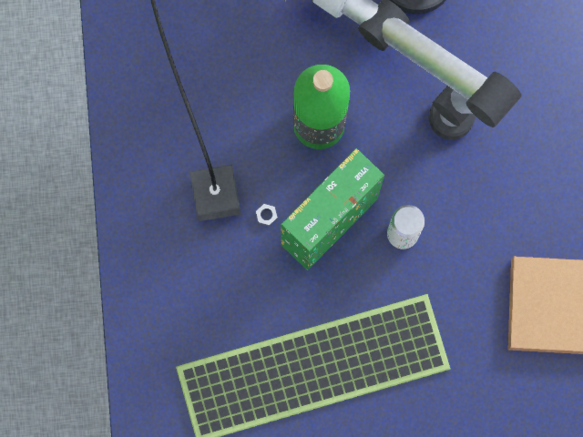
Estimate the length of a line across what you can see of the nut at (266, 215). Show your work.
Physical size ≈ 3.8 cm
Edge pixels: (264, 204), (269, 226)
Size in the image = √((269 - 264)² + (226 - 204)²) = 23 px
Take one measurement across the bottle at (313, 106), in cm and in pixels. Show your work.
Physical size ≈ 8.6 cm
Edge pixels: (293, 106), (347, 106)
Size in the image = 347 - 293 = 54 px
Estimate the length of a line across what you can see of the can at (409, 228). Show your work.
Physical size ≈ 5.1 cm
Edge pixels: (390, 221), (420, 232)
Size in the image = √((420 - 390)² + (232 - 221)²) = 32 px
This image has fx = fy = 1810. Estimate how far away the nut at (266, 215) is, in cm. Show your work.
Depth = focal length · physical size / size in the image = 1810 · 3.8 / 23 = 299.0 cm
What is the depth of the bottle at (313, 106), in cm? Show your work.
Depth = focal length · physical size / size in the image = 1810 · 8.6 / 54 = 288.3 cm
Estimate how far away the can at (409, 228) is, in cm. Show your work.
Depth = focal length · physical size / size in the image = 1810 · 5.1 / 32 = 288.5 cm
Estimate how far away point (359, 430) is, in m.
2.978
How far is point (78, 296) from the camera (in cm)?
395.8
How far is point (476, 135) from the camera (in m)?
3.061
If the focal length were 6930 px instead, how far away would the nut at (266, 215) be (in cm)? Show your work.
Depth = focal length · physical size / size in the image = 6930 · 3.8 / 23 = 1145.0 cm
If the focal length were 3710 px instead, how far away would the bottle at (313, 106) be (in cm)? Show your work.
Depth = focal length · physical size / size in the image = 3710 · 8.6 / 54 = 590.9 cm
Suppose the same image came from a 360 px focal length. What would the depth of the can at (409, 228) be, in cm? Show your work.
Depth = focal length · physical size / size in the image = 360 · 5.1 / 32 = 57.4 cm
